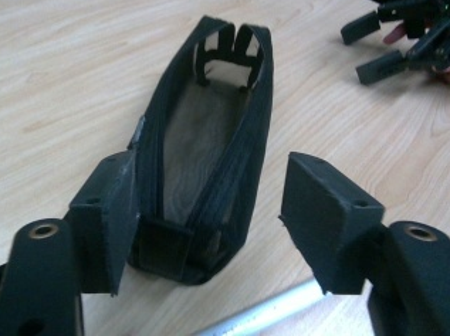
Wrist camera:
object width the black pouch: 2.8 in
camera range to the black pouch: 9.9 in
